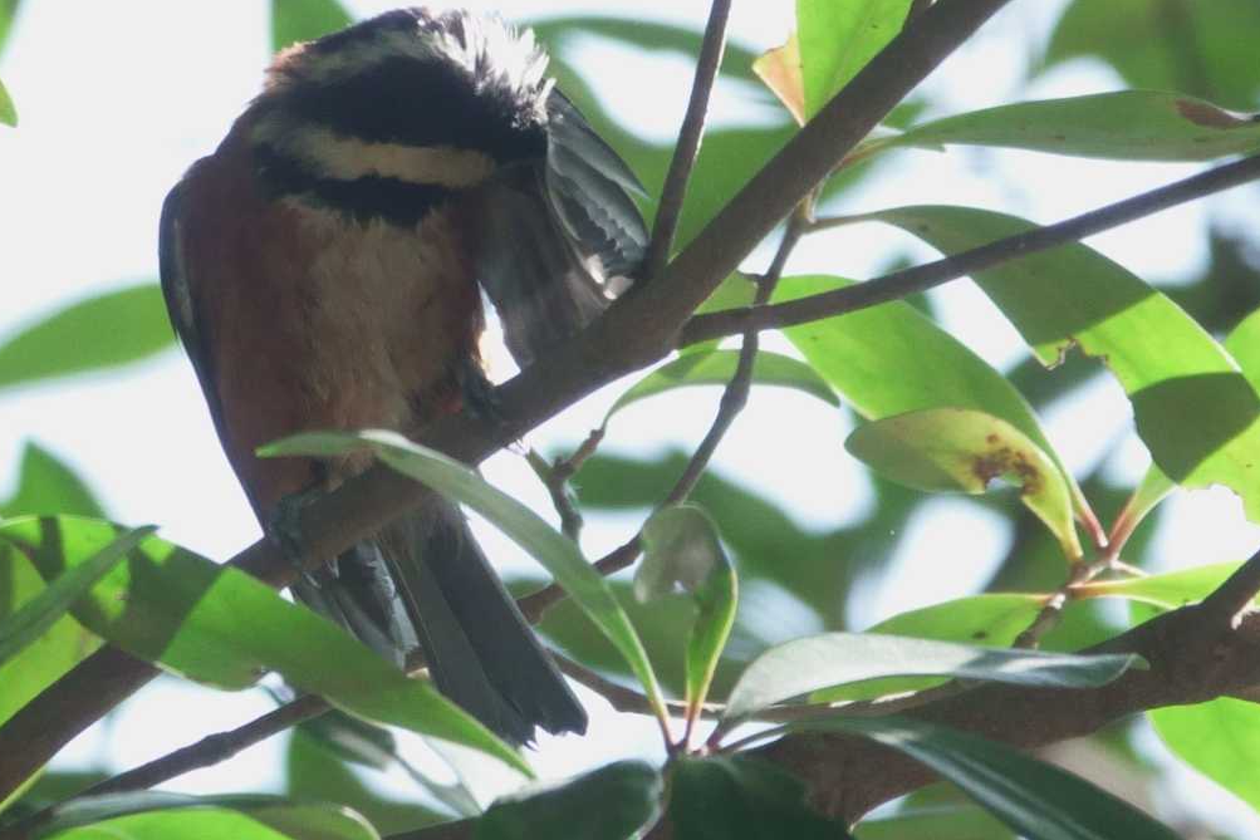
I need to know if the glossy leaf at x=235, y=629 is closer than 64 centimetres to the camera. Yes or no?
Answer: yes
